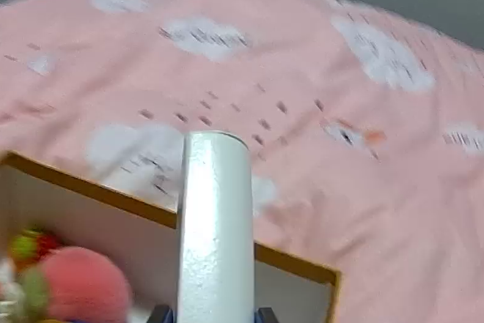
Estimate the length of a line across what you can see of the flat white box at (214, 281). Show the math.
Actual size: about 2.2 cm
Edges: (177, 281), (254, 282)
Size in pixels = sqrt((254 - 177)^2 + (282 - 281)^2) = 77 px
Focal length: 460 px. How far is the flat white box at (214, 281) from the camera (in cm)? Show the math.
Depth = focal length * actual size / size in pixels = 460 * 2.2 / 77 = 13.1 cm
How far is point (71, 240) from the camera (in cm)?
39.8
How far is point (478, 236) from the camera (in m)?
0.45
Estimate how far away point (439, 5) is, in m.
1.68
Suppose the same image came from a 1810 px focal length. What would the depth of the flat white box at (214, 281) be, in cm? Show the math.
Depth = focal length * actual size / size in pixels = 1810 * 2.2 / 77 = 51.7 cm
